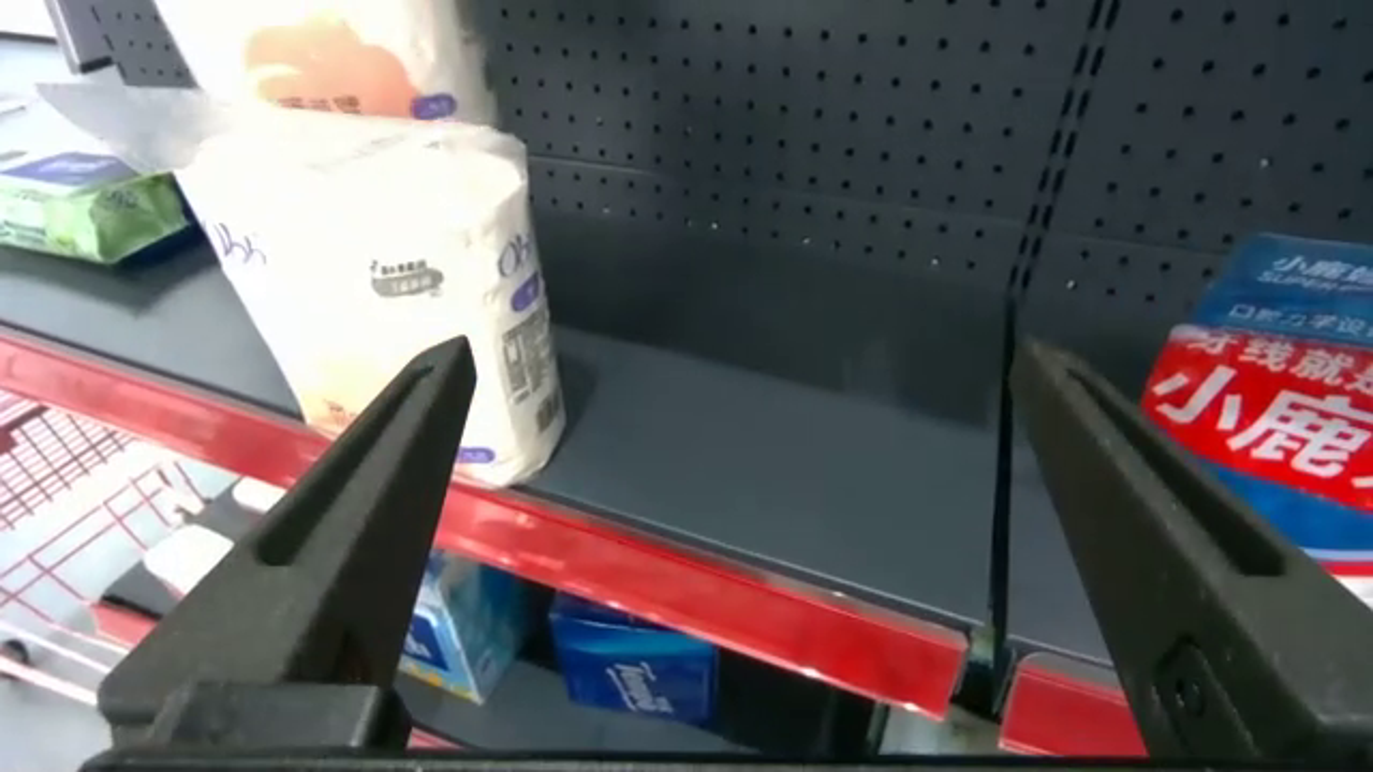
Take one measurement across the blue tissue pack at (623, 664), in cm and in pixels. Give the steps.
True size: about 14.1 cm
Endpoints: (554, 642), (715, 695)
Size in the image = sqrt((715 - 554)^2 + (695 - 642)^2) = 169 px
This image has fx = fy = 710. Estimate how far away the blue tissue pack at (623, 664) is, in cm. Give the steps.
Depth = focal length * true size / size in the image = 710 * 14.1 / 169 = 59.2 cm
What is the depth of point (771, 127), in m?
0.500
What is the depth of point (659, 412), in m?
0.394
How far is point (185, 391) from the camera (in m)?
0.421
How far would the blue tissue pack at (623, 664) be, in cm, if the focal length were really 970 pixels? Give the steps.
Depth = focal length * true size / size in the image = 970 * 14.1 / 169 = 80.9 cm
